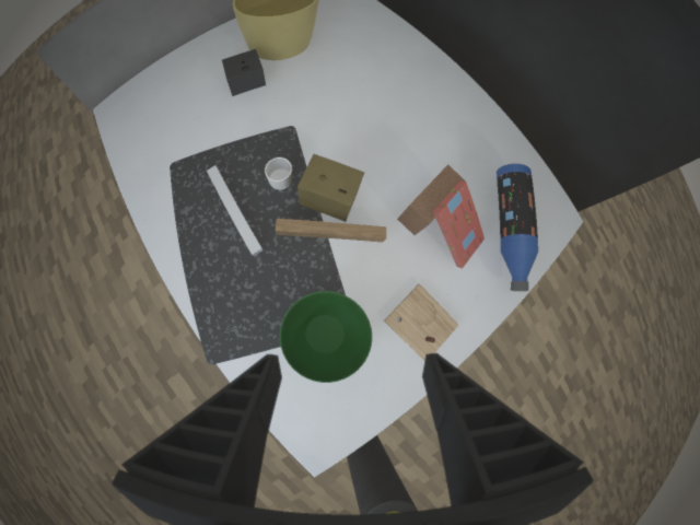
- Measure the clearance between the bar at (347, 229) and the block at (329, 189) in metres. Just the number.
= 0.008
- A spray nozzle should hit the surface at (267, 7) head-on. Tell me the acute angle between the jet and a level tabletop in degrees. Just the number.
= 7
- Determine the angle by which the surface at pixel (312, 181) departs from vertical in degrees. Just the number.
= 90
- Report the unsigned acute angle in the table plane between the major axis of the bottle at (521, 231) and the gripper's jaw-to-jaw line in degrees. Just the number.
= 85
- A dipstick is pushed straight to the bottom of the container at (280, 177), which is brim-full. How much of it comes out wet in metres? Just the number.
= 0.031
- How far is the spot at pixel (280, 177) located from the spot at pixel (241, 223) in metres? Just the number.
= 0.090
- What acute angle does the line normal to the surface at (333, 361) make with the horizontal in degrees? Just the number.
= 43
